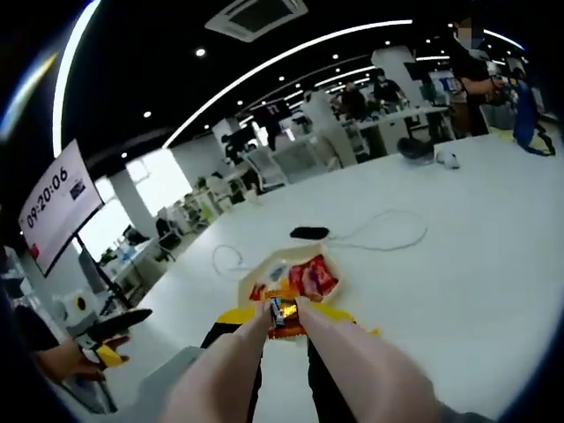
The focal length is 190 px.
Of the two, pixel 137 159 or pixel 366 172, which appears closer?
pixel 366 172

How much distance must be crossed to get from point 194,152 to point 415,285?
6.511 metres

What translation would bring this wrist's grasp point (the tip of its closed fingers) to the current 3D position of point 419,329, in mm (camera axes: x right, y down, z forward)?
(161, 87, 33)

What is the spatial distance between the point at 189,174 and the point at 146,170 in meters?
1.410

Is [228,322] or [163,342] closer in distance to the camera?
[228,322]

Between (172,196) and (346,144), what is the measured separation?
477.7 centimetres

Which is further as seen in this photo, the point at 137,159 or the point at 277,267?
the point at 137,159

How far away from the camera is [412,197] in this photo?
1.321 ft

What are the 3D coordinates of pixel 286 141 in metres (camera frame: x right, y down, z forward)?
(0.017, -0.926, 2.126)

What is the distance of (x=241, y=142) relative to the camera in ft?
12.649

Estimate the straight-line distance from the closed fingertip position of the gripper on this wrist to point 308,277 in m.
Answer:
0.194

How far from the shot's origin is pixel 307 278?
310mm

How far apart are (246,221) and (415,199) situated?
653 millimetres

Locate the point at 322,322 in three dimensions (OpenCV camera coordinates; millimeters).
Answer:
(18, 49, 77)

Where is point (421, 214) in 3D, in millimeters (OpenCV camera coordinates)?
(305, -8, 338)

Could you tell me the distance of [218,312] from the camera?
0.362 m

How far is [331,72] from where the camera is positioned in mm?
4566

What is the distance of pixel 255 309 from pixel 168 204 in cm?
553.5

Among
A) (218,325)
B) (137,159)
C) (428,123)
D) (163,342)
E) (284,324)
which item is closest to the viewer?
(218,325)

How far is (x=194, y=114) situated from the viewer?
3.748 meters

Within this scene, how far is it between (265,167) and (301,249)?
2036mm

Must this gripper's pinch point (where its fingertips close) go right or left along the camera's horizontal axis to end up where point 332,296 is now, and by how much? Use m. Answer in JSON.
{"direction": "right", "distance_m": 0.062}

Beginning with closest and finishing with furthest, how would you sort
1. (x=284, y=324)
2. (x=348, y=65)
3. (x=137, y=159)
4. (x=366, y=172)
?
(x=284, y=324)
(x=366, y=172)
(x=137, y=159)
(x=348, y=65)

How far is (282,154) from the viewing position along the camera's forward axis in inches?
66.21

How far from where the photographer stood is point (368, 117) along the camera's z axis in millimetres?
2426

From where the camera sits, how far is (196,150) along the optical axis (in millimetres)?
5480

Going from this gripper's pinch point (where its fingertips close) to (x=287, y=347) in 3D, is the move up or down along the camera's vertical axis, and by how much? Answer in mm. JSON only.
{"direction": "down", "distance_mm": 139}
